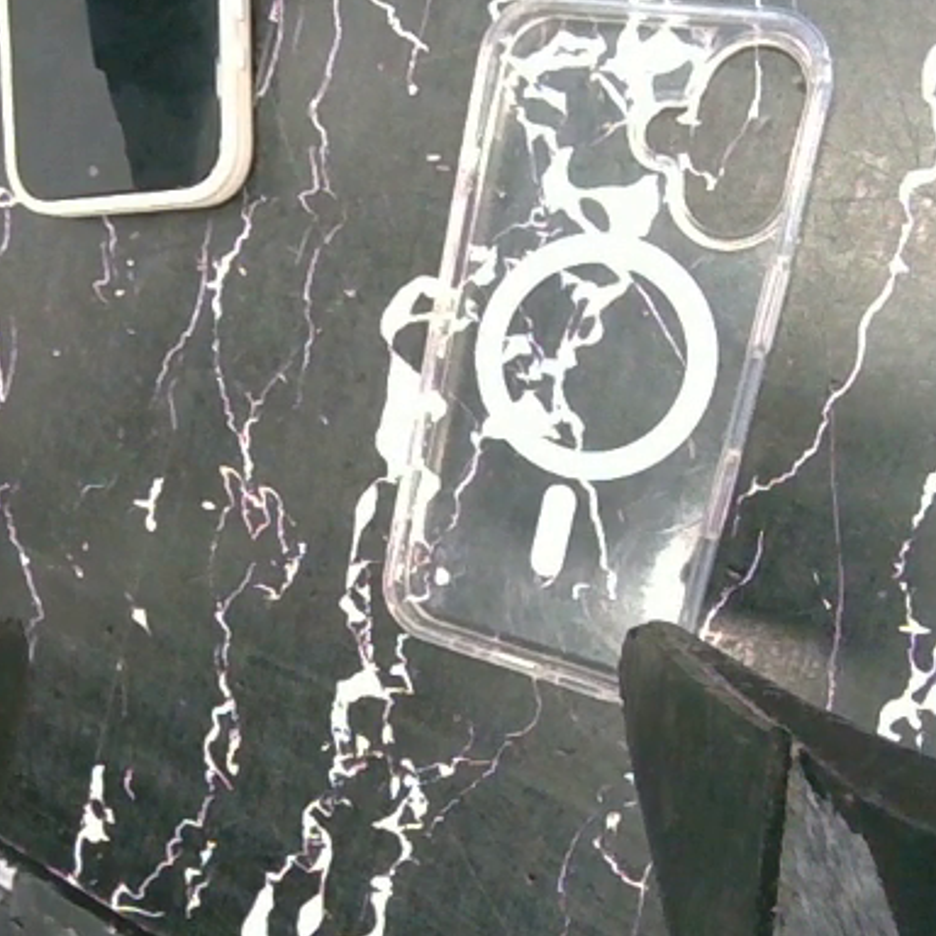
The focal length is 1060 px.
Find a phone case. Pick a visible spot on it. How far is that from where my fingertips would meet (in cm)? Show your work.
Where the fingertips would meet: at (318, 643), depth ≈ 14.9 cm
Phone case: at (605, 298), depth ≈ 24.3 cm
Forward = object depth − fingertip depth = 24.3 − 14.9 = 9.4 cm
Right of the fingertips ≈ 6.1 cm
Down from the fingertips ≈ -6.8 cm
Straight-line distance = √(forward² + right² + down²) = √(9.4² + 6.1² + (-6.8)²) = 13.1 cm
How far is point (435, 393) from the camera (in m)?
0.264
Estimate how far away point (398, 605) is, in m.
0.276
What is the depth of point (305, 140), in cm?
27.0
